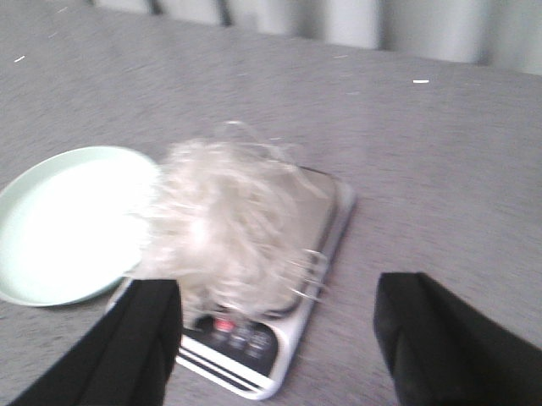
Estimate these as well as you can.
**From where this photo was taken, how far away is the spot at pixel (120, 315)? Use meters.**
about 0.091 meters

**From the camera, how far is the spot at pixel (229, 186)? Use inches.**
about 13.5 inches

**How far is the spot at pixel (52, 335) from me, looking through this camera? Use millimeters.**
about 353 millimeters

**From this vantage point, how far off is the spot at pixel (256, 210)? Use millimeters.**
about 365 millimeters

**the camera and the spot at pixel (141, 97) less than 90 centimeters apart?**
yep

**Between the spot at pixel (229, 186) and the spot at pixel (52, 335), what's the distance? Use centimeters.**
about 19.4 centimeters

